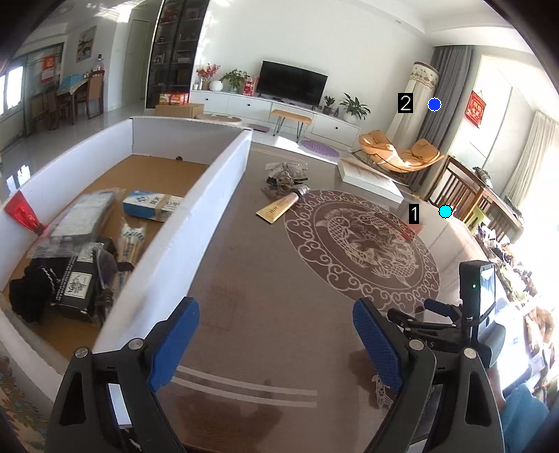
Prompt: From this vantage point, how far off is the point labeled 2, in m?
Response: From the look of it, the point labeled 2 is 1.77 m from the camera.

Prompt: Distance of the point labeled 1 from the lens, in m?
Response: Along the camera's viewing axis, the point labeled 1 is 1.89 m out.

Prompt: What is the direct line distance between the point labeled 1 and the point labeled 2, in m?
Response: A string stretched from the point labeled 1 to the point labeled 2 would measure 1.42 m.

